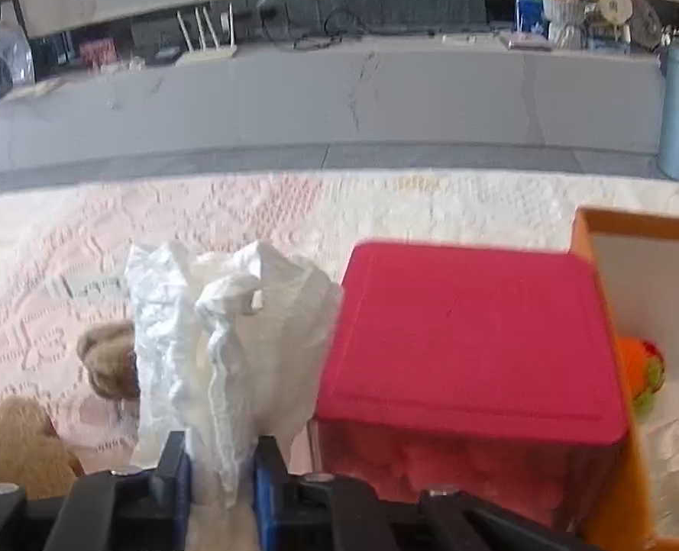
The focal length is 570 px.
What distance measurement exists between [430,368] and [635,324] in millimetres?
200

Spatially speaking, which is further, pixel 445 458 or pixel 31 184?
pixel 31 184

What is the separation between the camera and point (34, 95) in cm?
179.9

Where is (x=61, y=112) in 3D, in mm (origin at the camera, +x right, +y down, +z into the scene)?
(-973, -608, 1832)

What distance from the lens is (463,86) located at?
5.430 ft

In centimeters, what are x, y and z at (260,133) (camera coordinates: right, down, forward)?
(-24.5, -46.5, 181.7)

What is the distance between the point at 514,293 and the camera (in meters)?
0.24

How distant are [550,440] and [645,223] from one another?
181mm

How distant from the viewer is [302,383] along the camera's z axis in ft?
0.43

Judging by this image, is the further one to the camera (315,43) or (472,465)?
(315,43)

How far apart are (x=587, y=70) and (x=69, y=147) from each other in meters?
1.79

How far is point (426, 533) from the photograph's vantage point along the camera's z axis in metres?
0.09

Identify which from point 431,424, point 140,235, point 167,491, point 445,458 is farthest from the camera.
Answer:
point 140,235

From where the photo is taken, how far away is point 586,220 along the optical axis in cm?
30.4

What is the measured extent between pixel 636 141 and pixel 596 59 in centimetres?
29.8

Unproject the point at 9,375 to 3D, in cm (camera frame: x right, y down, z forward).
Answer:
(-25.5, 7.7, 38.9)

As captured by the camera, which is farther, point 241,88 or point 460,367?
point 241,88

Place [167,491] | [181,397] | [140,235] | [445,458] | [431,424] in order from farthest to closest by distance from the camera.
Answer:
[140,235] → [445,458] → [431,424] → [181,397] → [167,491]

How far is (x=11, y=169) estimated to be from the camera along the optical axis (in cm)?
197.7

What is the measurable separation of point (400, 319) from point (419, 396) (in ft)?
0.14

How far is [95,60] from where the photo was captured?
1.97m

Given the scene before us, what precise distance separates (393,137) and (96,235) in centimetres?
135.1

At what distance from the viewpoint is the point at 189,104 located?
1.78m
